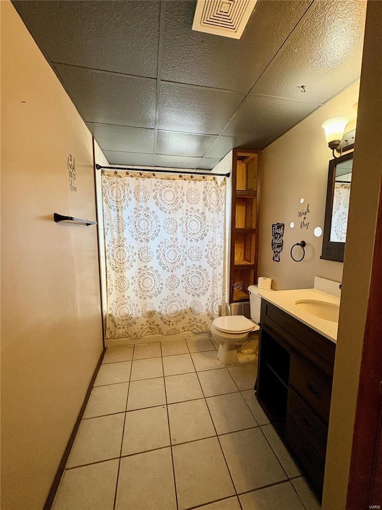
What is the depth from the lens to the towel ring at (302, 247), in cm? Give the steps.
Edge pixels: (298, 242), (298, 262)
True size parallel to the image plane ~ 18.2 cm
Size in the image = 262 - 242 = 20 px
Focal length ~ 200 px
Distance = focal length * true size / size in the image = 200 * 18.2 / 20 = 182.0 cm
